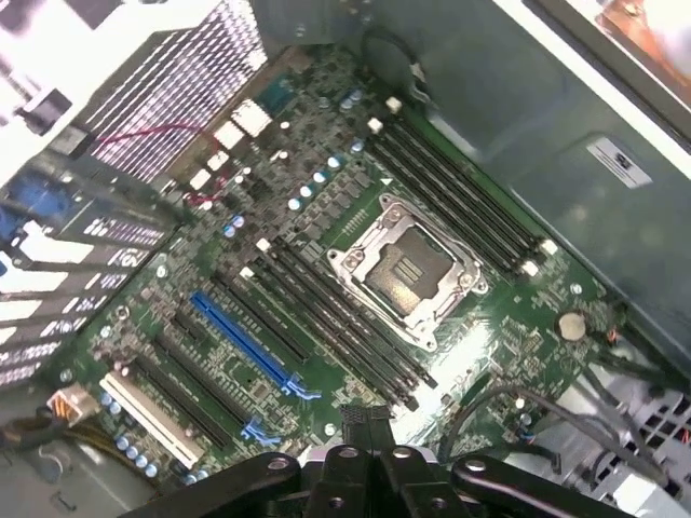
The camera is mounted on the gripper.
If you measured from the camera, would the empty CPU socket at (406, 270) or point (234, 485) be closer?
Point (234, 485) sits closer.

Please tell me the depth of point (302, 303) as seen from the camera.
Roughly 0.299 m.

Is point (273, 145) nearer to the camera than point (102, 95), or the other way round?
It looks like point (102, 95) is nearer.

Estimate the camera's range to point (468, 357).
It's 0.304 m away.

What's the camera's distance to point (319, 324)?
It's about 0.305 m away.

